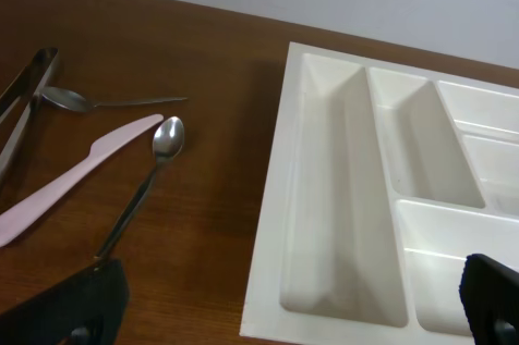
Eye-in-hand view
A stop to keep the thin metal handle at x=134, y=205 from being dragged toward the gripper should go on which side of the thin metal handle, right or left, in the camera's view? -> right
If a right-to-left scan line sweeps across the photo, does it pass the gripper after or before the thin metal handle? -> before
